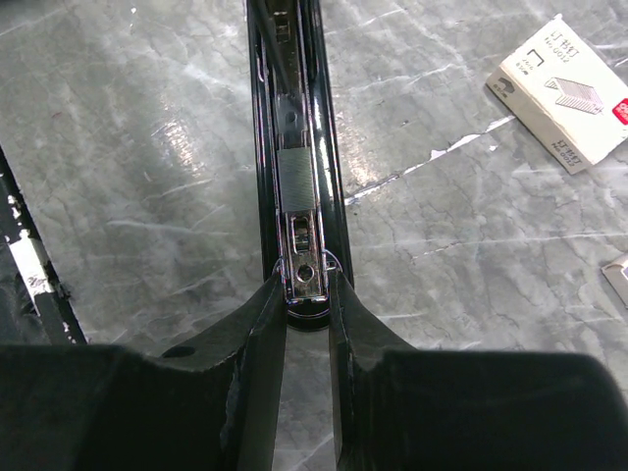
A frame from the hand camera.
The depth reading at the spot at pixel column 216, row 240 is 166mm.
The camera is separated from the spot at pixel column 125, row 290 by 165mm.
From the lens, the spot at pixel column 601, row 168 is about 163mm away.
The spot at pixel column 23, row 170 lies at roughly 171mm from the camera.
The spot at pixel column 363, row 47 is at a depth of 171mm.
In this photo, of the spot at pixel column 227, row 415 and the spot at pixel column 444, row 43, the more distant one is the spot at pixel column 444, row 43.
